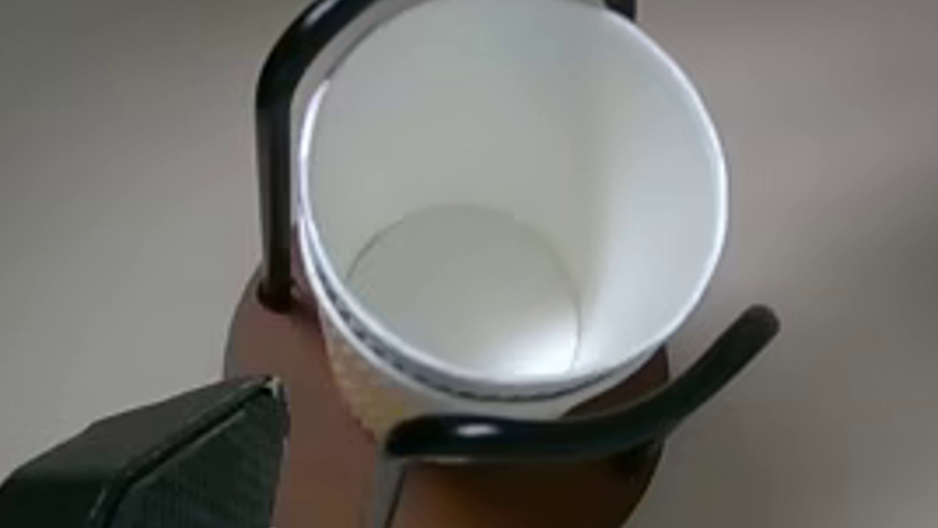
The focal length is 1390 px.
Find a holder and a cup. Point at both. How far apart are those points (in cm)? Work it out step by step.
Holder: at (460, 512), depth ≈ 32.0 cm
Cup: at (512, 173), depth ≈ 29.5 cm
Difference in the image plane ≈ 7.7 cm
Depth difference = 32.0 - 29.5 = 2.5 cm
Total distance = √(difference in the image plane² + depth difference²) = √(7.7² + 2.5²) = 8.1 cm
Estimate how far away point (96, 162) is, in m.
0.335
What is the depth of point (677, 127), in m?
0.249
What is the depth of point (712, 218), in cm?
23.8
